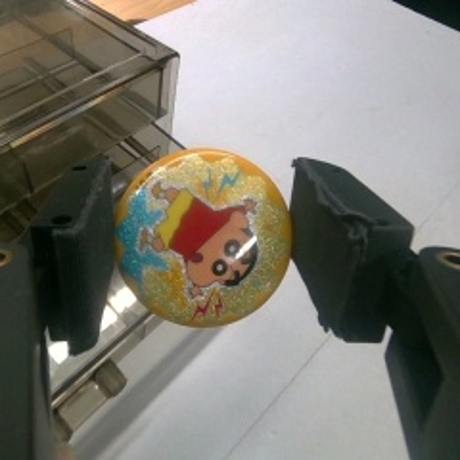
Operator: Is the breadth of the round picture badge smaller than 6.8 centimeters?
Robot: Yes
Operator: Range to the round picture badge? Reply in plain English.
Robot: The camera is 9.4 centimeters from the round picture badge.
